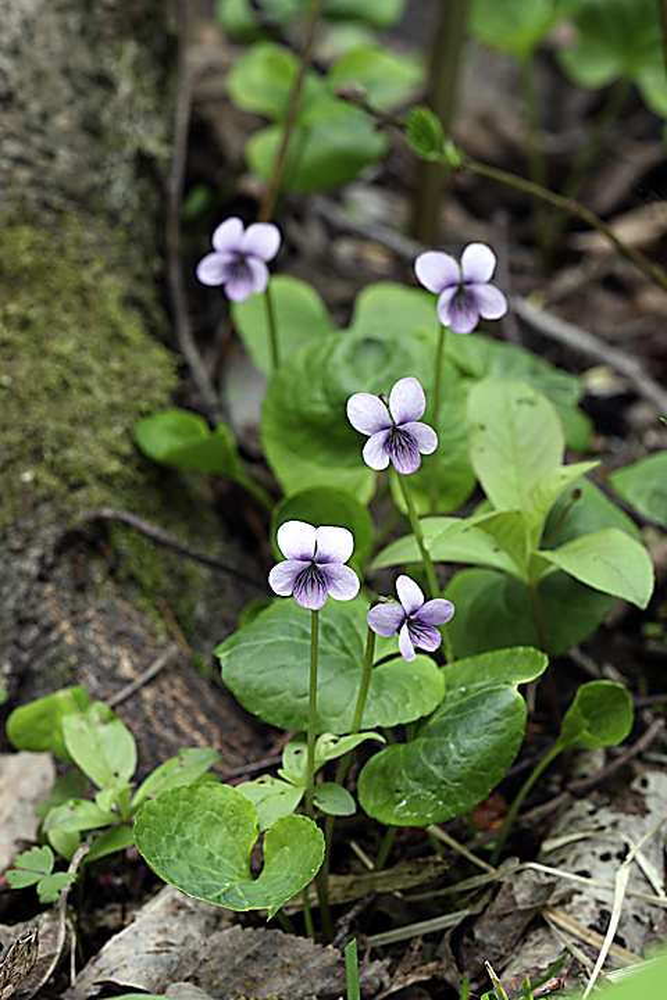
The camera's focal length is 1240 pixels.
(1) Does the camera see the glossy green leaf at [341, 665] from a shorter distance than pixel [38, 449]?
[A] No [B] Yes
Solution: [B]
(2) Give me the depth of the slender green stem at [311, 720].
[A] 16.4 centimetres [B] 23.0 centimetres [C] 11.7 centimetres [D] 8.3 centimetres
Solution: [B]
(3) Give me the direct distance from the glossy green leaf at [341, 665] to the slender green stem at [311, 720].
[A] 4.4 centimetres [B] 2.5 centimetres [C] 7.6 centimetres [D] 13.2 centimetres
Solution: [B]
